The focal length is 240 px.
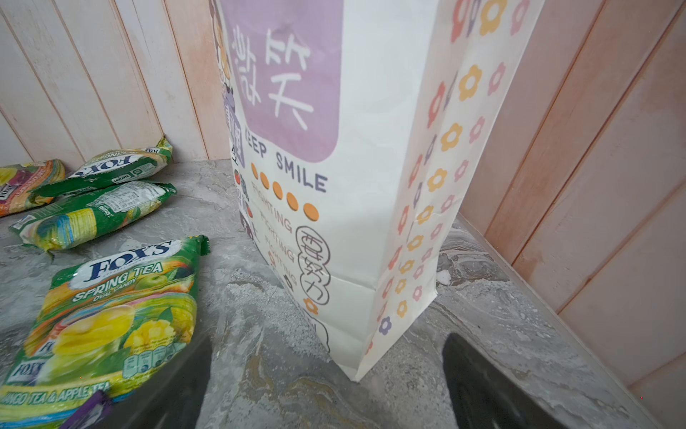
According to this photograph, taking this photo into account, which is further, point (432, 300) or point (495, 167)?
point (495, 167)

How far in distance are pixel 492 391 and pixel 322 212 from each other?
8.6cm

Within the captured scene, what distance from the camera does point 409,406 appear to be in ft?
0.553

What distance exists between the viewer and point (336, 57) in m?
0.079

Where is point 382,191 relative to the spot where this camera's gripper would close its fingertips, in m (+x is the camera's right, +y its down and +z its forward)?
(0.023, -0.057, 0.001)

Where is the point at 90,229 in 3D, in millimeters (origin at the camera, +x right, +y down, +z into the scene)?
(-270, 20, 274)

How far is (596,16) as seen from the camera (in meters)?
0.220

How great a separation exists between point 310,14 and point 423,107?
46 millimetres

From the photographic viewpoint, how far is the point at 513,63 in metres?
0.128

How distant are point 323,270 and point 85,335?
18.3 centimetres

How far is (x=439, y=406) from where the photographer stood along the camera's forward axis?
169 millimetres

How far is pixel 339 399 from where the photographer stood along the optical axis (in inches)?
6.76

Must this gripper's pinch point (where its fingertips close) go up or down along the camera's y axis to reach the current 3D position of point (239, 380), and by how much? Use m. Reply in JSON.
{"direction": "down", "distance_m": 0.070}

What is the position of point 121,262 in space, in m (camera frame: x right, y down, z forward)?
(-0.201, 0.048, 0.235)

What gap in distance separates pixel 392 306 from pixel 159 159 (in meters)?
0.384

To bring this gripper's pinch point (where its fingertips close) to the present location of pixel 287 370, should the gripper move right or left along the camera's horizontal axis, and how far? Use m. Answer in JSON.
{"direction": "left", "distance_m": 0.029}

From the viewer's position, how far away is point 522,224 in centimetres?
30.8

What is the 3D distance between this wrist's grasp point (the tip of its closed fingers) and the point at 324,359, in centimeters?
11.6

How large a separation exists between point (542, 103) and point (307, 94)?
318mm

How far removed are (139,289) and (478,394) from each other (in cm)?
24.2

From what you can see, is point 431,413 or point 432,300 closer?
point 431,413

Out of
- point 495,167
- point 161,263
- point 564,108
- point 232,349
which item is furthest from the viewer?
point 495,167

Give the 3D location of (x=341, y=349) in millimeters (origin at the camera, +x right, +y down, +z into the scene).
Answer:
(11, 94, 174)

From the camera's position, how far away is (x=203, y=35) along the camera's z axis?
1.209 ft

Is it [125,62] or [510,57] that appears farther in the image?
[125,62]

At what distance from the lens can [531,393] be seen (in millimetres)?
175

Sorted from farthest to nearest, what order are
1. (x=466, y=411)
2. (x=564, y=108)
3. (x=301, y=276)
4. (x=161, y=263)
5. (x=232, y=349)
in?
(x=564, y=108)
(x=161, y=263)
(x=232, y=349)
(x=301, y=276)
(x=466, y=411)
